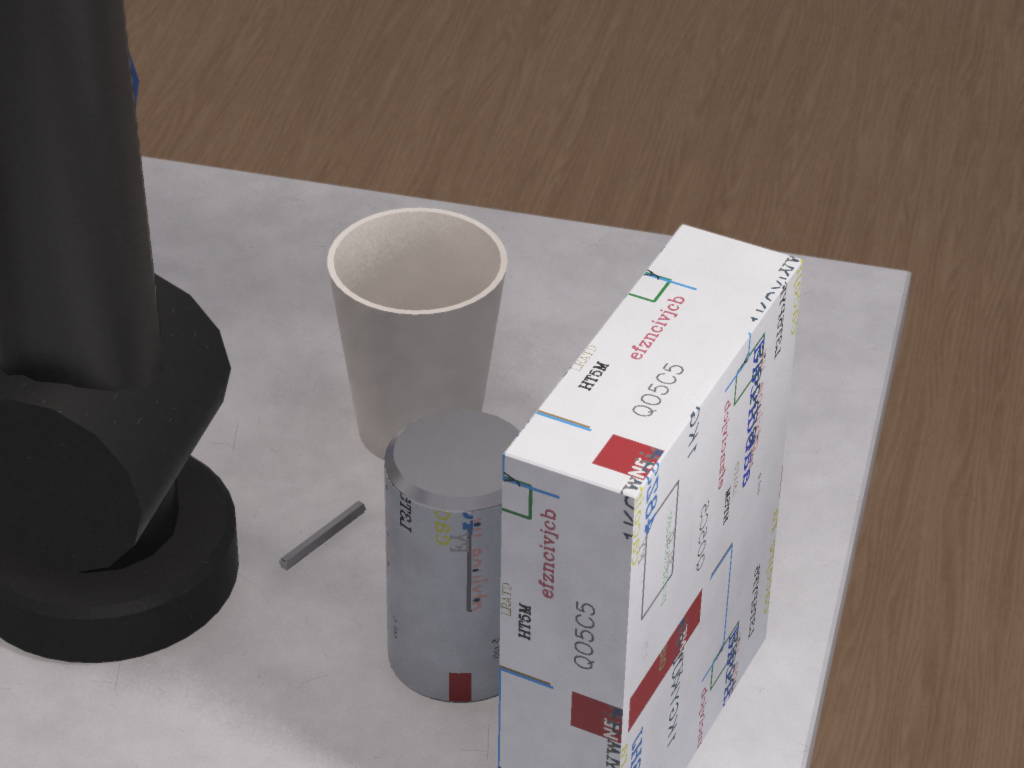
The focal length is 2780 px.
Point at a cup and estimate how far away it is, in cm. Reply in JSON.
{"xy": [415, 344], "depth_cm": 130.8}
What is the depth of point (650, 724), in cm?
113.9
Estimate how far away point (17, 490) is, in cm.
121.2
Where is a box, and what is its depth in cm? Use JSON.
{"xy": [648, 515], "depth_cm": 104.8}
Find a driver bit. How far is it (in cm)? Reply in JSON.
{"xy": [322, 535], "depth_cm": 132.1}
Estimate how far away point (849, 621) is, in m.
2.341
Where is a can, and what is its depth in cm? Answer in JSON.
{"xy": [445, 553], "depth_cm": 118.3}
